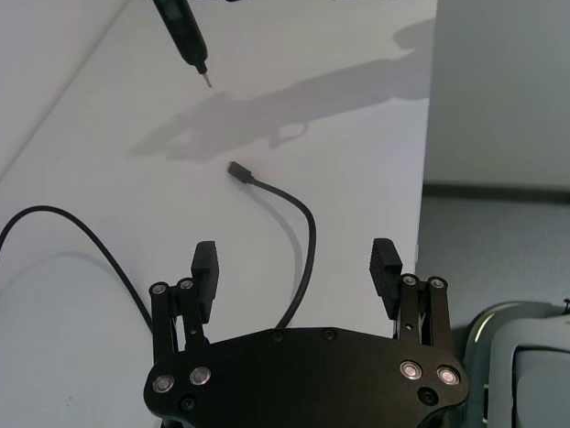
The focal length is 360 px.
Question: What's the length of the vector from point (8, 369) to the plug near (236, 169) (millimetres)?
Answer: 248 mm

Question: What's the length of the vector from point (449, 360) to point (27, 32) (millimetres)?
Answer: 650 mm

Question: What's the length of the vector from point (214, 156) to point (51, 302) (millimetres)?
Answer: 199 mm

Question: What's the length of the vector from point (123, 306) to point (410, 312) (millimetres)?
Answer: 232 mm

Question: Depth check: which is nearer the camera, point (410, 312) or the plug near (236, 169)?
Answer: point (410, 312)

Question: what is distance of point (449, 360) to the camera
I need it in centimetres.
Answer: 11 cm

